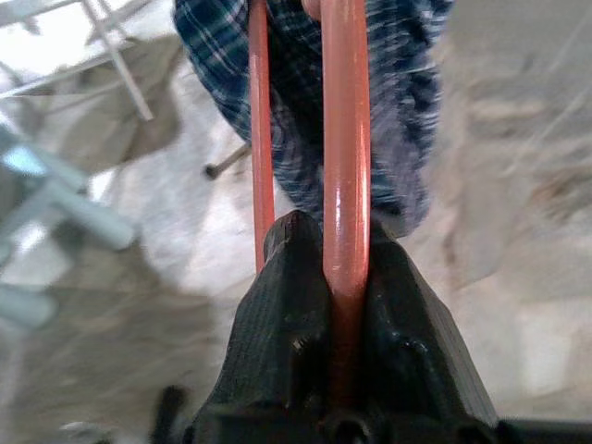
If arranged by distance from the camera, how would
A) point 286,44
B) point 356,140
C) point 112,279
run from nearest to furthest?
point 356,140
point 286,44
point 112,279

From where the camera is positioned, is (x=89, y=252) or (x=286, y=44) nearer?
(x=286, y=44)

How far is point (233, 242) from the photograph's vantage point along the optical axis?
2.980 feet

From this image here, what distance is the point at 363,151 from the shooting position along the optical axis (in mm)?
68

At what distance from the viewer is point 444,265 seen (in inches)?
32.50

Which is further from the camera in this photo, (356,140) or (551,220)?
(551,220)

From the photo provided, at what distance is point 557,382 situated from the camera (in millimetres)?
744

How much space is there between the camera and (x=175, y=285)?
2.908 ft

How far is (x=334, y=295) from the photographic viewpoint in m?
0.065

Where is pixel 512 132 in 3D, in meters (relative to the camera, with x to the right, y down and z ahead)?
(0.528, -0.210, 0.912)

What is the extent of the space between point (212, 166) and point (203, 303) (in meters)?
0.347

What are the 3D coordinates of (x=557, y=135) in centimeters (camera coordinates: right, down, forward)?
(62.5, -20.0, 89.7)

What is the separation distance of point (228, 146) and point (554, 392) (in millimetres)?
915

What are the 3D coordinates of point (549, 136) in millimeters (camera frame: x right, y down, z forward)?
(608, -198, 898)

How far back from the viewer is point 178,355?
83.0 centimetres

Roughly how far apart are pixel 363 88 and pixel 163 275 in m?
0.906

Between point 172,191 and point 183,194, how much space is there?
0.114ft

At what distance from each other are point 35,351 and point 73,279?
0.176 metres

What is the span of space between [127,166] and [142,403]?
0.605 meters

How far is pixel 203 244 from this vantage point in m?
0.915

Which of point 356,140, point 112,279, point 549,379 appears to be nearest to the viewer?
point 356,140

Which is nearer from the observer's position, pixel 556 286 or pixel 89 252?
pixel 556 286

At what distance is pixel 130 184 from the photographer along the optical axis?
1010 mm
